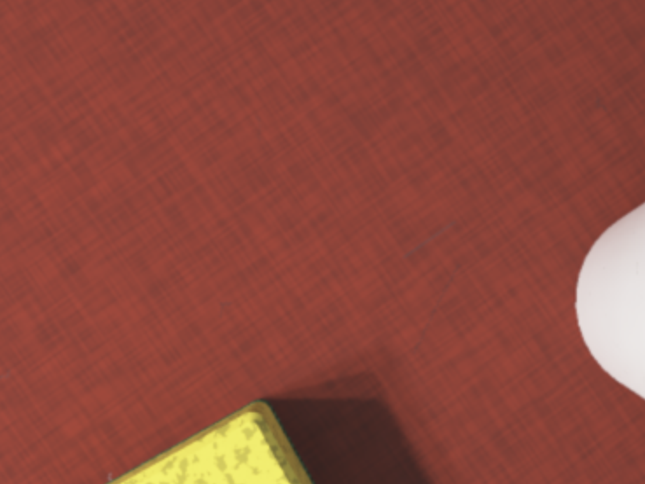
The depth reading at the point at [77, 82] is 24.6 cm.
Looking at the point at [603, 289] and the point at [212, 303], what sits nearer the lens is the point at [603, 289].
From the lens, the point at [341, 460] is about 23.9 cm away.
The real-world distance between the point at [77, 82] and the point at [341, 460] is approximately 12.8 cm.
